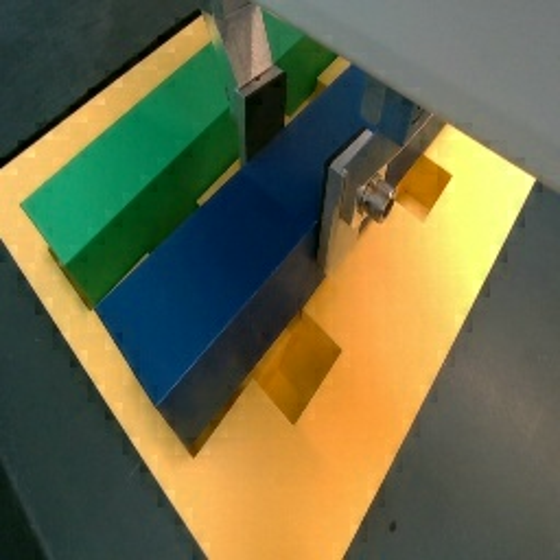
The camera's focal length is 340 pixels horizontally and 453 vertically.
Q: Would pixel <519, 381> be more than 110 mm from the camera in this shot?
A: yep
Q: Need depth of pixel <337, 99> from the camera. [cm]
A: Close to 15.2 cm.
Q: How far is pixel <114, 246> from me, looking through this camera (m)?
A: Maybe 0.152 m.
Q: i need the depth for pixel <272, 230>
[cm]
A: It's roughly 12.1 cm from the lens.
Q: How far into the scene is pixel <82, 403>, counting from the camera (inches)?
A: The camera is 7.6 in from pixel <82, 403>.
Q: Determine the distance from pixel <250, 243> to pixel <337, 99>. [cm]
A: Roughly 7.1 cm in a straight line.
